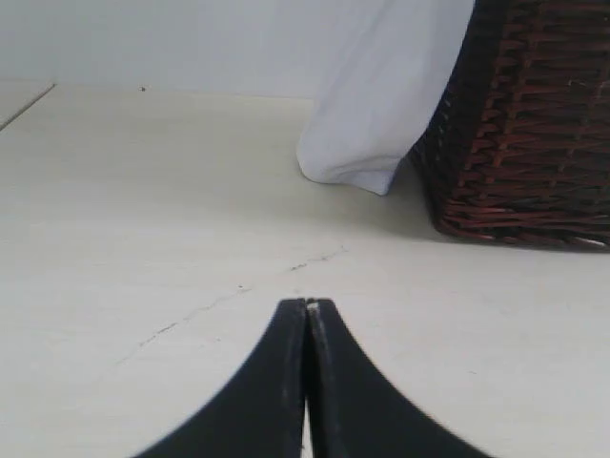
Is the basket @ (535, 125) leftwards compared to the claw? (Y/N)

N

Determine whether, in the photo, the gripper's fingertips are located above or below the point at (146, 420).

above

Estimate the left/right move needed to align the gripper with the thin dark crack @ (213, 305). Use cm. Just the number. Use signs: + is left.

+6.9

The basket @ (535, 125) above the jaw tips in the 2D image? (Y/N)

Y

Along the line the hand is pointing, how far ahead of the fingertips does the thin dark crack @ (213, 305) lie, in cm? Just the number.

20.1

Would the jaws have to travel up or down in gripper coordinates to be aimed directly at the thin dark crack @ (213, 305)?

down

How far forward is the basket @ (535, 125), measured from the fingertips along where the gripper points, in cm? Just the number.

24.8

